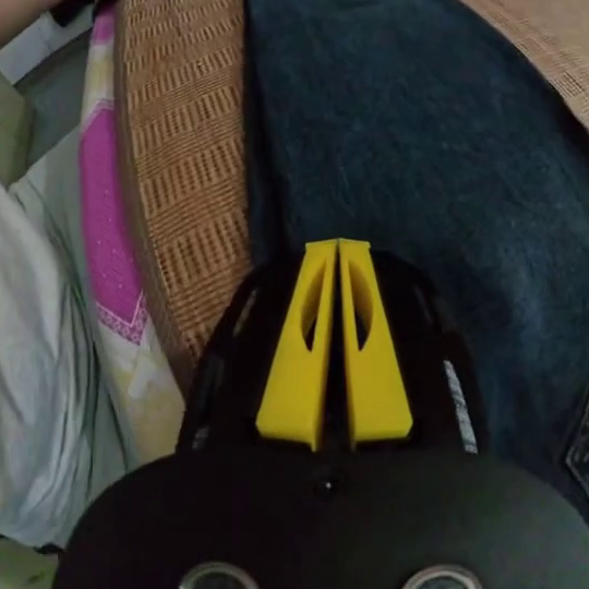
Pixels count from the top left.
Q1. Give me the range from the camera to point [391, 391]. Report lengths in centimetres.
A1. Maybe 6.7 centimetres.

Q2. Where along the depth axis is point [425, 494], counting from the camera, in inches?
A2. Looks like 1.7 inches.

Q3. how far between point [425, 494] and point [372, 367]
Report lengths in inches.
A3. About 1.3 inches.

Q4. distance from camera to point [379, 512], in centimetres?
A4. The depth is 4.4 centimetres.

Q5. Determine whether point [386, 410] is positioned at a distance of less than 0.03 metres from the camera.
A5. no

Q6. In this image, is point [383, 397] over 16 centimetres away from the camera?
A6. no

